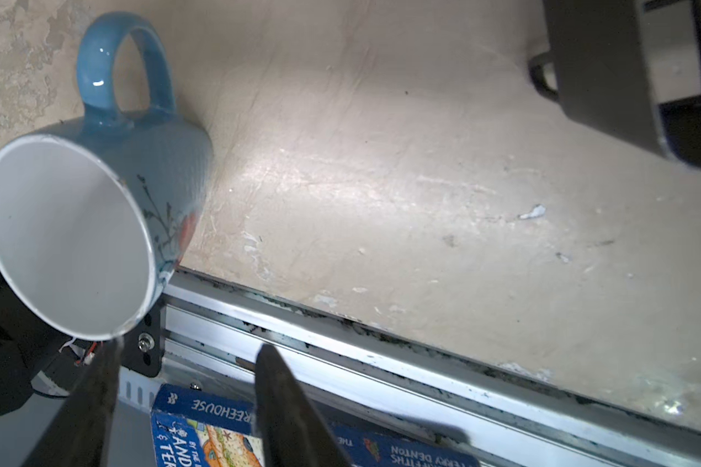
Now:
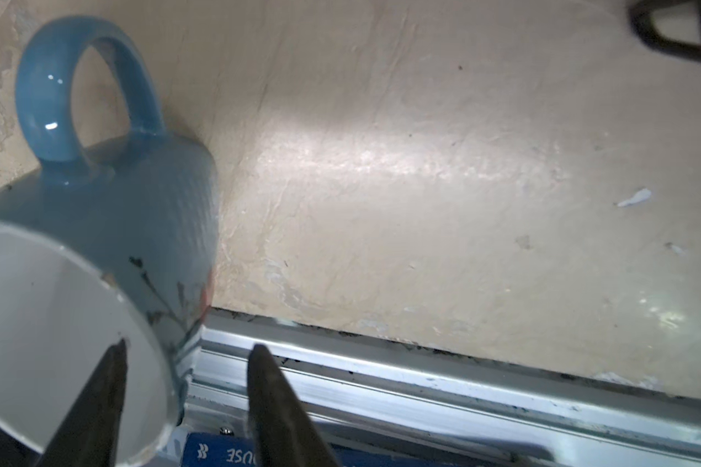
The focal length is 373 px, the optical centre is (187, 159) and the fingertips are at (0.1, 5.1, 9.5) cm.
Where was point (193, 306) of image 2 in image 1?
[176, 223]
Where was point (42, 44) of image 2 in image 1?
[98, 26]
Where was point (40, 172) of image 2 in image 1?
[83, 115]
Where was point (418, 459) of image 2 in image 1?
[355, 427]
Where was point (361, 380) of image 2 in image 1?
[316, 352]
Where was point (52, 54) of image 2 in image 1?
[104, 34]
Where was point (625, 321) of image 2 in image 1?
[525, 317]
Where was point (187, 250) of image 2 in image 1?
[179, 188]
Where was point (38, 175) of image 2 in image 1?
[82, 117]
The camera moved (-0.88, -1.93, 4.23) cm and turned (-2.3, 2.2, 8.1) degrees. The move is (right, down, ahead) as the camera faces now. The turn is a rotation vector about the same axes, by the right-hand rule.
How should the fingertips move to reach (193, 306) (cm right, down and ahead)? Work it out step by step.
Match in image 1: (176, 223)
Lens distortion: small
With the camera's turn undone = (176, 223) rotated by (2.3, -2.2, -8.1) degrees = (170, 210)
Parallax in y = 210 − 306 = -96 px
Pixels from centre = 210 − 159 = 51 px
Depth = (focal length × move down − pixels from centre × move ahead) / parallax = (373 × (-1.93) − 51 × 4.23) / (-96) = (-719.89 − 215.73) / (-96) = -935.62 / (-96) = 9.7 cm
Right of the camera ≈ 0.1 cm
Down from the camera ≈ 3.6 cm
From the fingertips = (right, down, depth) − fingertips = (0.1, 3.6, 9.7) − (0.1, 5.1, 9.5) = (0.0, -1.5, 0.2) cm
Between the fingers? maybe
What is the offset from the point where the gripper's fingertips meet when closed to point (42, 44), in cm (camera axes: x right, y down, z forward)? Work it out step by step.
Match in image 1: (98, 26)
Lens distortion: small, but non-square pixels can throw off triangulation
Estimated depth ≈ 9.4 cm
Right of the camera ≈ -3.7 cm
Down from the camera ≈ -2.7 cm
From the fingertips = (right, down, depth) − fingertips = (-3.7, -2.7, 9.4) − (0.1, 5.1, 9.5) = (-3.8, -7.8, -0.1) cm
Between the fingers? no
